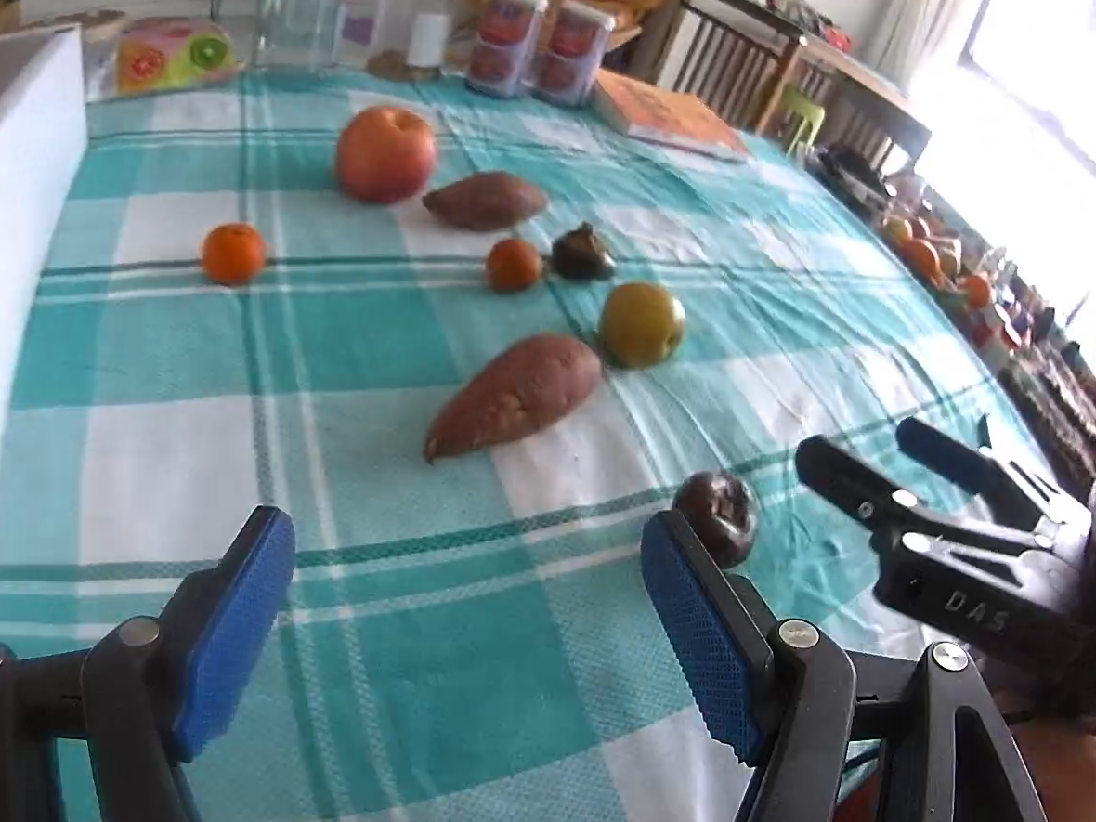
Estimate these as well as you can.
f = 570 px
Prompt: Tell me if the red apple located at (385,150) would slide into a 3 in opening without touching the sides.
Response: Yep

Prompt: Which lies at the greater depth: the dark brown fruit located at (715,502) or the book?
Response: book

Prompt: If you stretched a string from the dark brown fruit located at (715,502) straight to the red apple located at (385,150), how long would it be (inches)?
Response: 10.9

